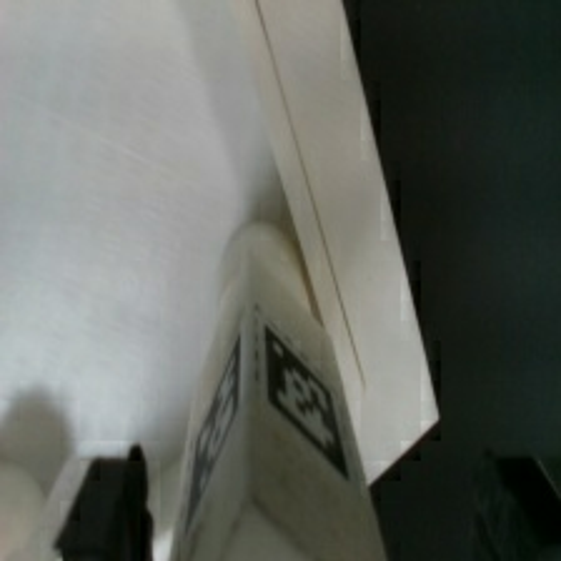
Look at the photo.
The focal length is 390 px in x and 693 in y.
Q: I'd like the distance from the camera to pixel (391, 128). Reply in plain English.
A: It's 5.7 inches away.
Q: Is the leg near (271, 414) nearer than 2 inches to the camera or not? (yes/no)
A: no
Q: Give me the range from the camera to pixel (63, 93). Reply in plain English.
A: Looks like 5.1 inches.
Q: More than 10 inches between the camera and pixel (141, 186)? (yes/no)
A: no
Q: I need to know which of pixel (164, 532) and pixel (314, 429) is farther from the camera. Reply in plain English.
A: Pixel (164, 532) is further away.
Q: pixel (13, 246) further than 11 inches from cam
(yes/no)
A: no
